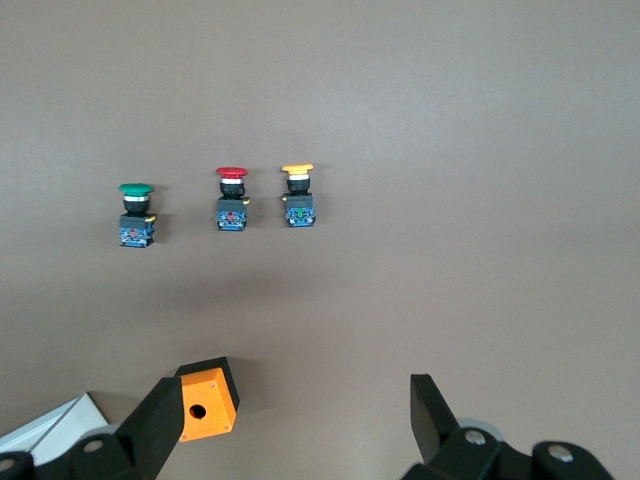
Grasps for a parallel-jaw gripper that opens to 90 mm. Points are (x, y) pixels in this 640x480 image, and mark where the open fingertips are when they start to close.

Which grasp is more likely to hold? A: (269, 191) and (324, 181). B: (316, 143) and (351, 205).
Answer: A

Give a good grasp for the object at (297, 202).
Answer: [[276, 196], [320, 194]]

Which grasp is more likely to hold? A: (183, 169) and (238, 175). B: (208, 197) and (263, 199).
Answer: B

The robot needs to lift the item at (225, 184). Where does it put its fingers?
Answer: [[213, 197], [257, 199]]

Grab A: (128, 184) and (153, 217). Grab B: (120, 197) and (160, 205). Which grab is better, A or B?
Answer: B

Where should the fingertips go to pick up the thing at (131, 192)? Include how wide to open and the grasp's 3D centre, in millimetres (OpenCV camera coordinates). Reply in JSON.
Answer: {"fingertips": [[119, 212], [165, 217]], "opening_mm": 59, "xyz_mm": [-233, -35, 498]}

